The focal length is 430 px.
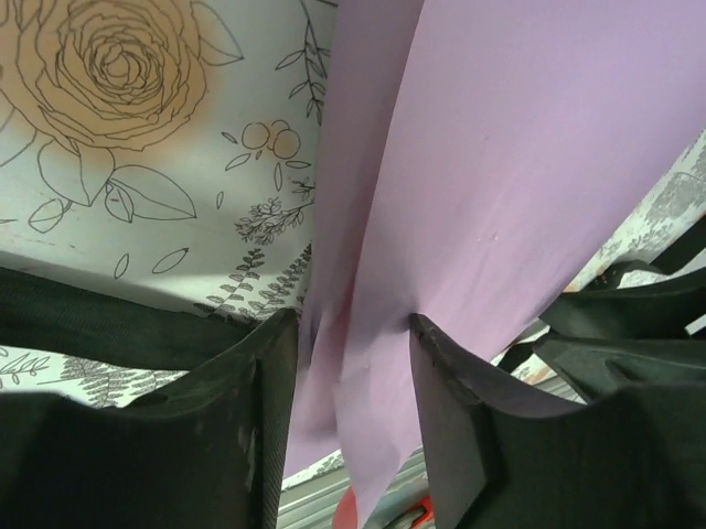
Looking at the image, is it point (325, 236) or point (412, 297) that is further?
point (412, 297)

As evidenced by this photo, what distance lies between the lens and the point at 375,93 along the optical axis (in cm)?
11.8

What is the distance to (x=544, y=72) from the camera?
5.68 inches

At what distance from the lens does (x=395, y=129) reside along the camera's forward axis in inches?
4.95

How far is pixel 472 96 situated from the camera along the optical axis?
5.25 inches

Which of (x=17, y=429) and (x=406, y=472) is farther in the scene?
(x=406, y=472)

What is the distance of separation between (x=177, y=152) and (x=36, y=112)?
1.20 inches

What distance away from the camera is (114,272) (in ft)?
0.41

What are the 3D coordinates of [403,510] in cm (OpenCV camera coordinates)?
(6.9, 31.4, 54.7)

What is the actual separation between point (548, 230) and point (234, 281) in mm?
149

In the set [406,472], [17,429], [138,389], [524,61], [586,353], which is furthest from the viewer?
[406,472]

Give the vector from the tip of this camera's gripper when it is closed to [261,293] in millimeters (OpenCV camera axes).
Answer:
(-34, -8, 14)

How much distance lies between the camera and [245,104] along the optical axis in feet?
0.37

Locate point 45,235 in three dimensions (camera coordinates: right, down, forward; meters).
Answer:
(-0.076, -0.008, 0.107)

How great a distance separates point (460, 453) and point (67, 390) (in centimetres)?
13.0

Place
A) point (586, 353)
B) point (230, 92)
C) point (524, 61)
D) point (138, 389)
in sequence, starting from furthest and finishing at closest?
point (586, 353) > point (138, 389) > point (524, 61) > point (230, 92)

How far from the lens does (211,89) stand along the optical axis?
0.350 feet

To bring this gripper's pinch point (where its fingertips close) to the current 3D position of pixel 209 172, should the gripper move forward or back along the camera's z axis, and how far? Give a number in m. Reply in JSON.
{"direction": "back", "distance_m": 0.029}

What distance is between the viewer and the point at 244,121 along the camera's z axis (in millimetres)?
117

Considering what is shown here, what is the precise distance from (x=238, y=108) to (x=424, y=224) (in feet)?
0.24

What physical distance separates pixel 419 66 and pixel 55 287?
11.6 cm

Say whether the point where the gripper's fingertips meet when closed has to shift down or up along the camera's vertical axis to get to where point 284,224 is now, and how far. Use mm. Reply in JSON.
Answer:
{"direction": "up", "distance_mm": 33}

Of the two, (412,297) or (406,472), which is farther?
(406,472)

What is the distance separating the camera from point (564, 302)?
26.7 cm

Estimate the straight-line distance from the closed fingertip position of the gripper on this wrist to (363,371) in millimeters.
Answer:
40

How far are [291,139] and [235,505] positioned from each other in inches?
3.76

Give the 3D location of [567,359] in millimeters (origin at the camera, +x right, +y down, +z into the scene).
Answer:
(117, 50, 229)
